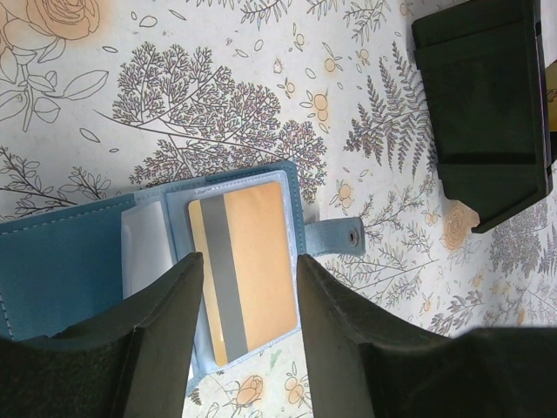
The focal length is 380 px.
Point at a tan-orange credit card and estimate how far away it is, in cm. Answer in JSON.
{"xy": [237, 219], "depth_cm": 18.4}
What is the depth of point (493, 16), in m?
0.224
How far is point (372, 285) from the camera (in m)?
0.274
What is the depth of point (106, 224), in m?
0.138
